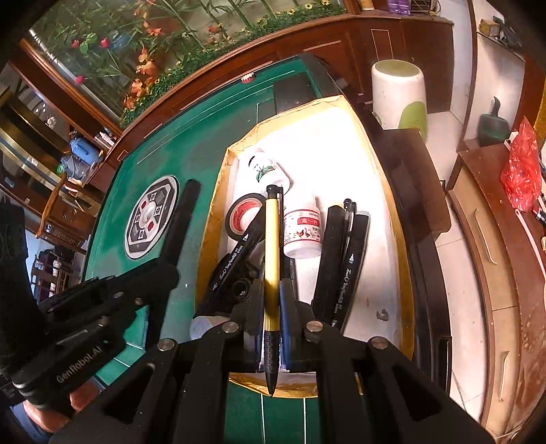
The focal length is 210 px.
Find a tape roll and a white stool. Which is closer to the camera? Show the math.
Tape roll: at (243, 210), depth ≈ 25.1 cm
White stool: at (397, 80), depth ≈ 62.2 cm
Compare the depths: 25.1 < 62.2
Closer: tape roll
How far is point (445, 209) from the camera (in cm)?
39.0
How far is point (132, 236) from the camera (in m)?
0.388
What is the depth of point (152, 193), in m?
0.417
